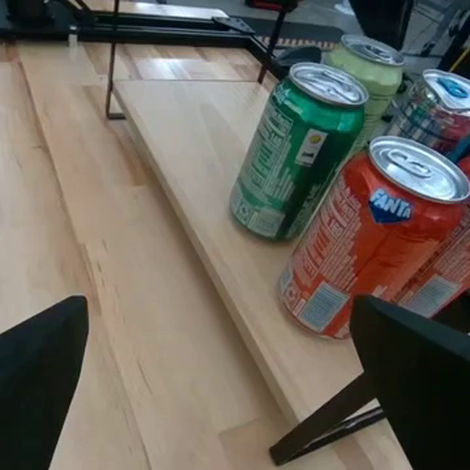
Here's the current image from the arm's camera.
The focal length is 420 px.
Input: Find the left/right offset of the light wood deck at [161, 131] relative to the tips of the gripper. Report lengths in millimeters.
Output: 36 millimeters to the left or so.
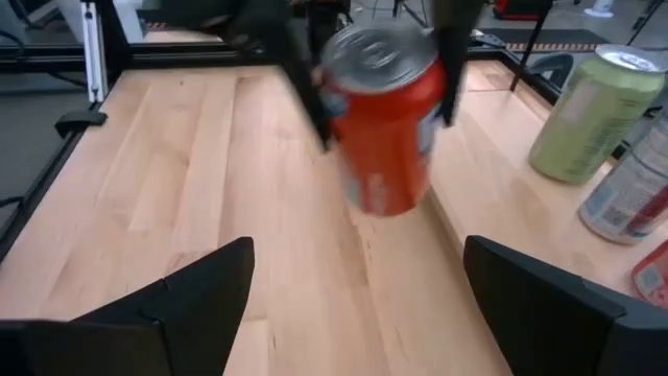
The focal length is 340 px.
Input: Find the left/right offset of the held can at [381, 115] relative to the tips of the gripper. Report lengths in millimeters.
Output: 13 millimeters to the right or so.
